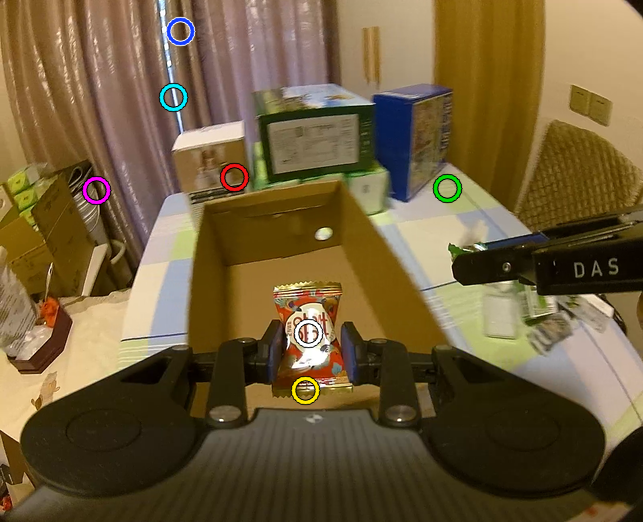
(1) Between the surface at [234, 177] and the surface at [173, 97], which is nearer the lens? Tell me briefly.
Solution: The surface at [234, 177], by the look of it.
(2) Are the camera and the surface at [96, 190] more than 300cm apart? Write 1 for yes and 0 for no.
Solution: 0
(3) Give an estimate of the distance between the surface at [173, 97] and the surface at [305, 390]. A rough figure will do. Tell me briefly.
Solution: Around 148cm, point to point.
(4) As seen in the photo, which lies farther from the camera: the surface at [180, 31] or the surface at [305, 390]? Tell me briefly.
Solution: Probably the surface at [180, 31].
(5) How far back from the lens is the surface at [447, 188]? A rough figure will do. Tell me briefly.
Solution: Roughly 67cm.
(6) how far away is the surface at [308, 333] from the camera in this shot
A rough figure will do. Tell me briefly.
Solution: Roughly 15cm.
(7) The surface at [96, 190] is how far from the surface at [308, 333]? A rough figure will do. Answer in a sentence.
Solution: My estimate is 163cm.
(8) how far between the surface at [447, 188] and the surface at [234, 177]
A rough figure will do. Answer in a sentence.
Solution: They're about 50cm apart.
